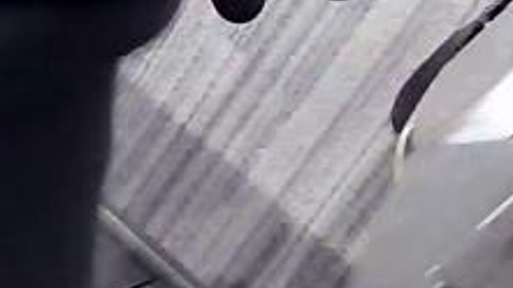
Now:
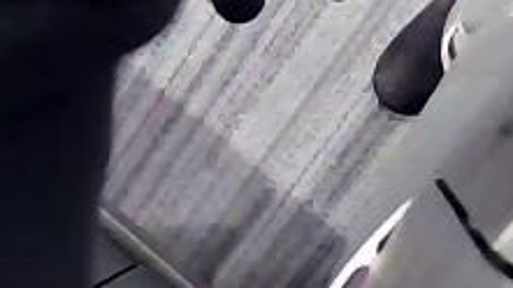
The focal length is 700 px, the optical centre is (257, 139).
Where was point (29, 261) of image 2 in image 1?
on the gripper
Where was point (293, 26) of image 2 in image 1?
[313, 63]
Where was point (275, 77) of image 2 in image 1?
[294, 113]
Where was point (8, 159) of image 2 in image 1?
on the gripper
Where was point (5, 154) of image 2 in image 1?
on the gripper
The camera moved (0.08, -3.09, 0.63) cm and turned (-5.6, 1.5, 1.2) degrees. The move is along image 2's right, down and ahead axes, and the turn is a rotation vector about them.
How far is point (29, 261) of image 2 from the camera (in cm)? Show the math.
In image 1: it moves with the camera, so can't triangulate
Estimated depth ≈ 6.9 cm
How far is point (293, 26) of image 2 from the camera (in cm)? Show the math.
In image 1: (313, 63)
Lens distortion: small
Corrected for the turn = (313, 63) rotated by (5.6, -1.5, -1.2) degrees = (293, -8)
Parallax in y = -8 − 26 = -34 px
Pixels from centre = -8 − 139 = -147 px
Depth = (focal length × move down − pixels from centre × move ahead) ÷ parallax = (700 × (-3.09) − (-147) × 0.63) ÷ (-34) = (-2163 − (-92.61)) ÷ (-34) = -2070.39 ÷ (-34) = 60.9 cm
